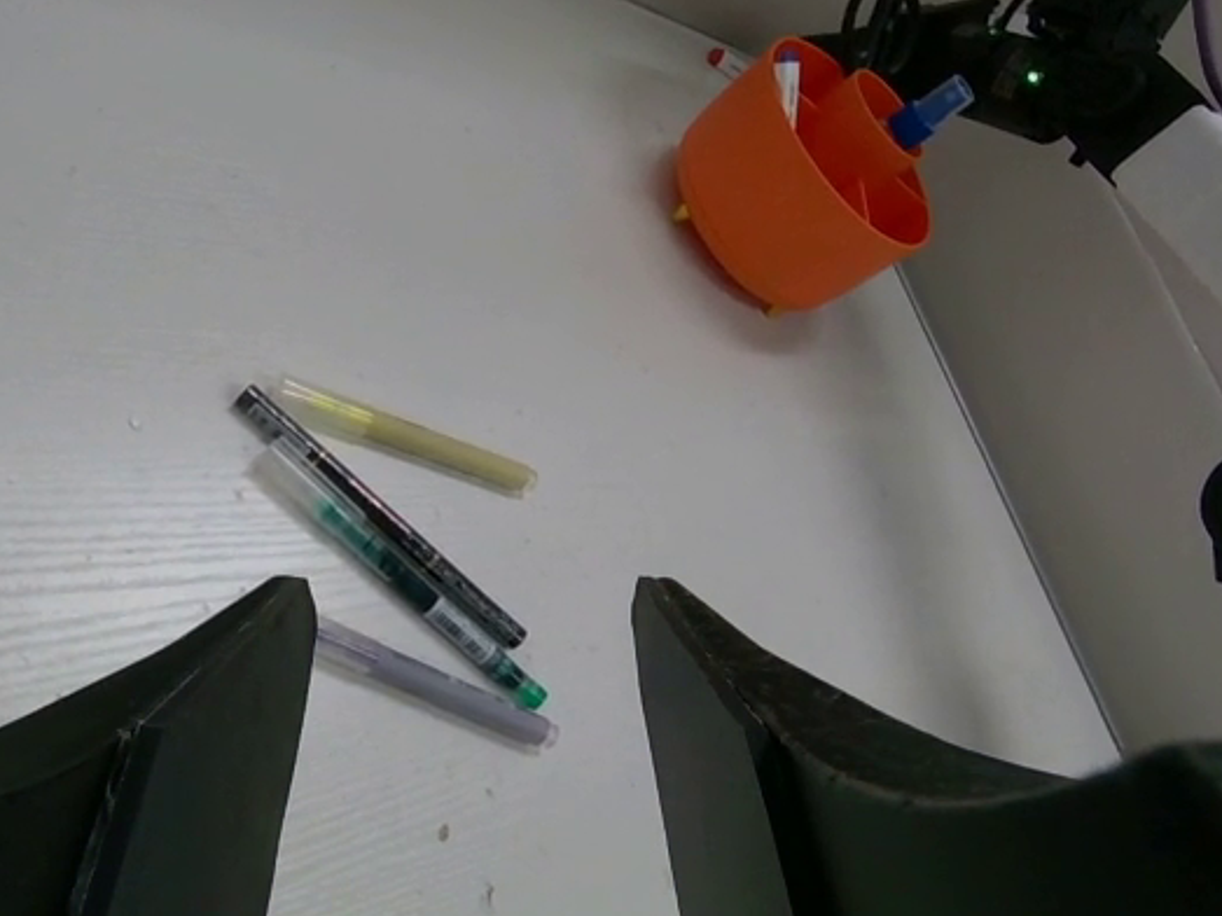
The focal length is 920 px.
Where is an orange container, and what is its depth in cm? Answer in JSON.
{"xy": [804, 211], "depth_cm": 50.2}
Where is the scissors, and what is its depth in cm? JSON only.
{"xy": [882, 47], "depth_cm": 60.4}
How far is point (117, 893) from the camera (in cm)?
7.6
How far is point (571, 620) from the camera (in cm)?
38.2
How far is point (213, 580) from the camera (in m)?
0.30
